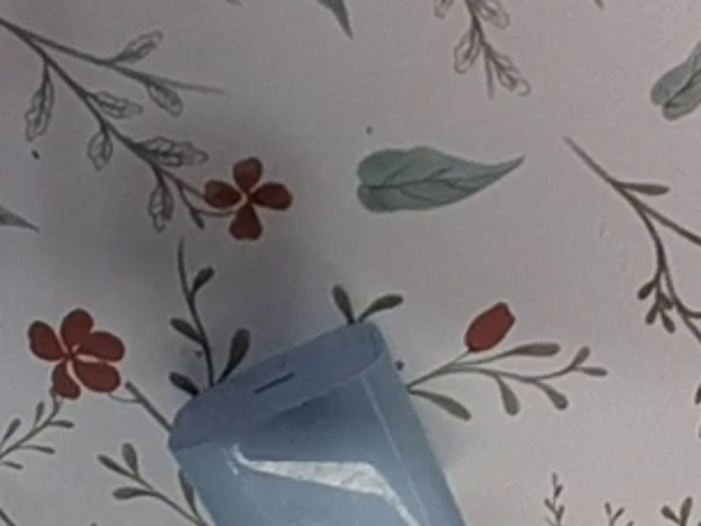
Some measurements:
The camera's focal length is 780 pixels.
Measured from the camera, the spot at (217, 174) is fourteen centimetres away.
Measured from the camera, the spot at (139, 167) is fourteen centimetres away.
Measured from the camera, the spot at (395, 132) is fifteen centimetres away.
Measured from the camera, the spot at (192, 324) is fifteen centimetres away.
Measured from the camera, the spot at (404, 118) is fifteen centimetres away.
